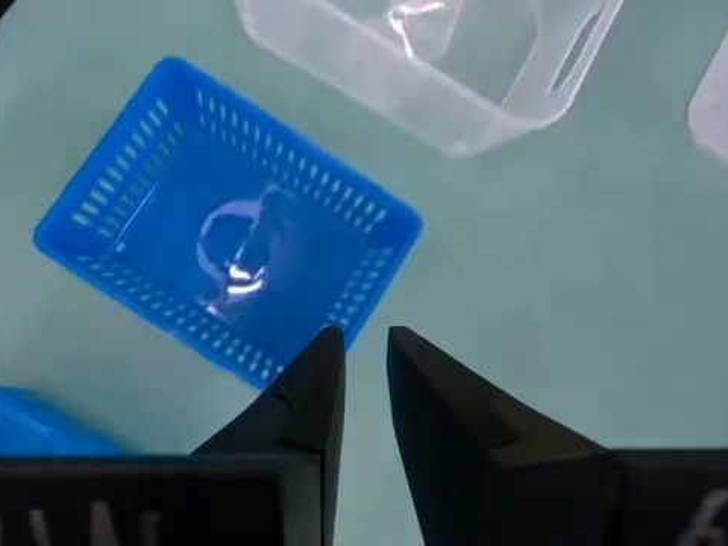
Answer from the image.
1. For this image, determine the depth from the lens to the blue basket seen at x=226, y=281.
approximately 28.5 cm
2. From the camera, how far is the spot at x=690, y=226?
approximately 35.0 cm
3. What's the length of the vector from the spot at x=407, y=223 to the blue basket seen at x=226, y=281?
approximately 11.0 cm
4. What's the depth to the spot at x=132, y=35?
approximately 28.7 cm
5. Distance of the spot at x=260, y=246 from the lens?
approximately 29.0 cm
